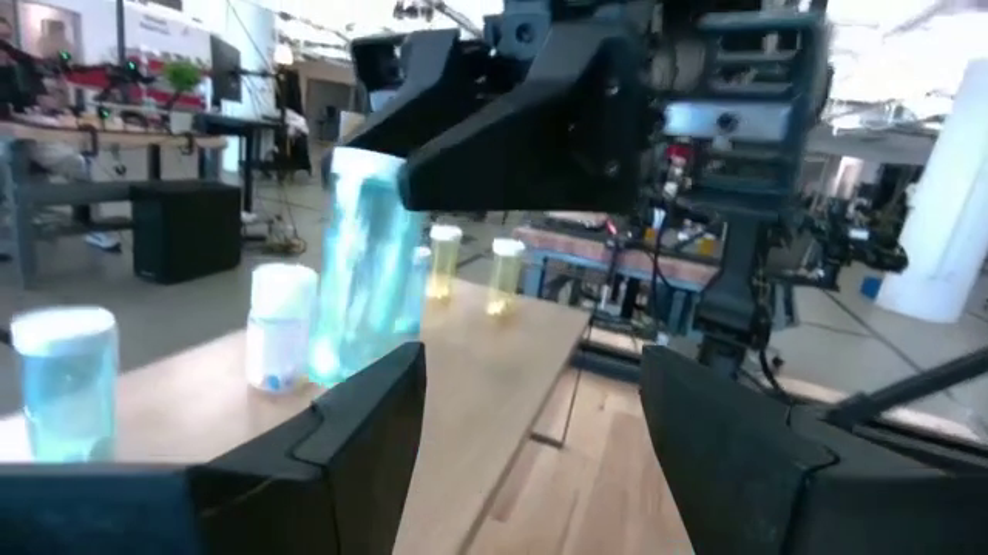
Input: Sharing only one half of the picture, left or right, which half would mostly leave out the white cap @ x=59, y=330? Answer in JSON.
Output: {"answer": "right"}
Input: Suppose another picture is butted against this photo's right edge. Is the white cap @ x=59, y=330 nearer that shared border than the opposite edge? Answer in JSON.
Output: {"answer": "no"}
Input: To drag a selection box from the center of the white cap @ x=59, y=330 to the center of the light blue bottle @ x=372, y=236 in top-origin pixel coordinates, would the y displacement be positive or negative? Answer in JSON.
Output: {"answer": "negative"}
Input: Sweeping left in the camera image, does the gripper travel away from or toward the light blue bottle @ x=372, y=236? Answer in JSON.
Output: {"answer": "toward"}
